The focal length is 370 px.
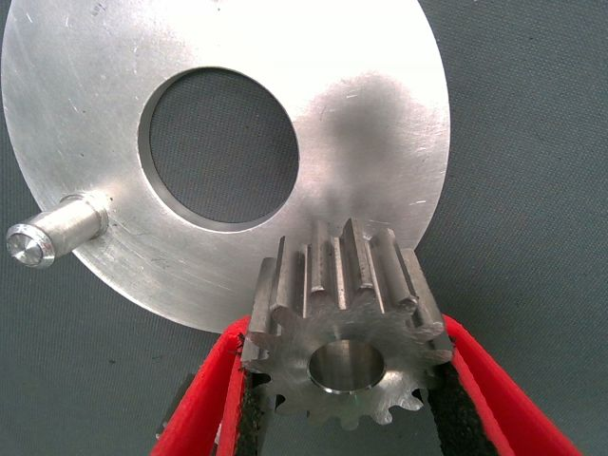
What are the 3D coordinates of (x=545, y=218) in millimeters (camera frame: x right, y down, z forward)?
(76, -5, 115)

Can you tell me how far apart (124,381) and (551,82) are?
19.6cm

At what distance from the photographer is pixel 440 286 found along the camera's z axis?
129 millimetres

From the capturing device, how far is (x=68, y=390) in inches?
6.68

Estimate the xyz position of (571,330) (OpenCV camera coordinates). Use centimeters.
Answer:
(9.6, 3.5, 13.2)

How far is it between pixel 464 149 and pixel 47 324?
173 mm

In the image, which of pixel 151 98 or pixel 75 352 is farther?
pixel 75 352

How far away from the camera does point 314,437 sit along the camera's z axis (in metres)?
0.169

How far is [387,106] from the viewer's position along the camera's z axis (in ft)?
0.323

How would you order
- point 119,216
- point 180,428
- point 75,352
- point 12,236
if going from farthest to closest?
point 75,352
point 119,216
point 12,236
point 180,428

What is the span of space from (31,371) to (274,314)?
16.0 cm

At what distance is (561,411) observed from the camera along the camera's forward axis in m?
0.149

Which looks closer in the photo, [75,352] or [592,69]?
[592,69]

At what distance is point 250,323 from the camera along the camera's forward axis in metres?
0.072

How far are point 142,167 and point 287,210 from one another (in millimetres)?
45

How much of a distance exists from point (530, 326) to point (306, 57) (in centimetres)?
12.0

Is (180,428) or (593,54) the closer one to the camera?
(180,428)

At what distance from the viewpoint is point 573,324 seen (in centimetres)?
13.0

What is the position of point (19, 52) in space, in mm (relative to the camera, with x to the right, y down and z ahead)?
(-77, -49, 97)

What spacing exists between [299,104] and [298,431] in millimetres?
144

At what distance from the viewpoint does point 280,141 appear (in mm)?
109

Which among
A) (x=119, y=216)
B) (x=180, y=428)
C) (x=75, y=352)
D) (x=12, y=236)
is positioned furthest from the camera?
(x=75, y=352)

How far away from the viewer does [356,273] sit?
0.232 feet
